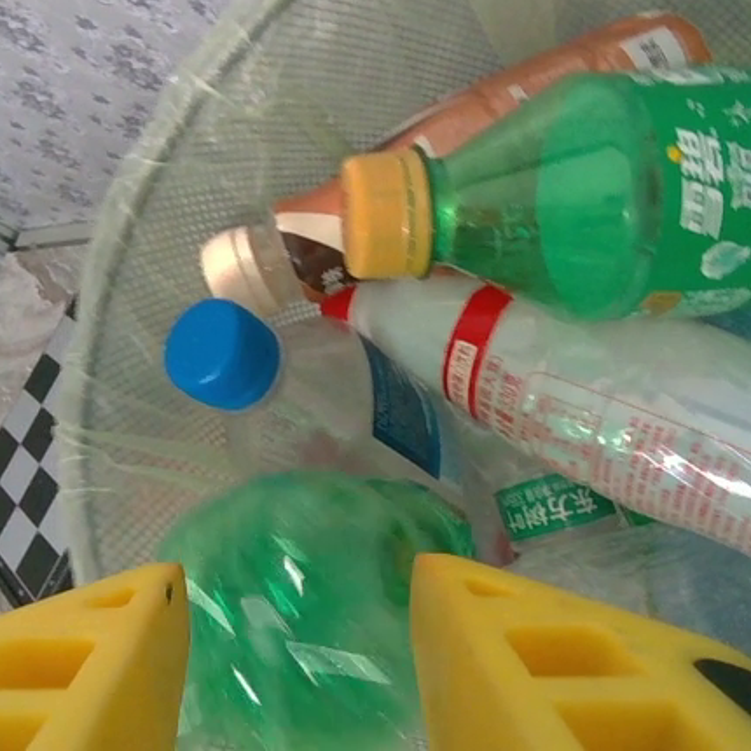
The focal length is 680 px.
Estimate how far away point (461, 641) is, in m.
0.068
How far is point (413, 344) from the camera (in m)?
0.222
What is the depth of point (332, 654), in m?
0.134
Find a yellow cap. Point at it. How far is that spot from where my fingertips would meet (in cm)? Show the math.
Where the fingertips would meet: pixel (299, 590), depth ~ 9.3 cm
Yellow cap: pixel (388, 215), depth ~ 15.8 cm
Ahead = object depth - fingertip depth = 15.8 - 9.3 = 6.5 cm
Right of the fingertips ~ 2.1 cm
Down from the fingertips ~ -6.2 cm
Distance = sqrt(ahead**2 + right**2 + down**2) = sqrt(6.5**2 + 2.1**2 + (-6.2)**2) = 9.2 cm
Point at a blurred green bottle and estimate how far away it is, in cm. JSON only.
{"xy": [308, 610], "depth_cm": 13.8}
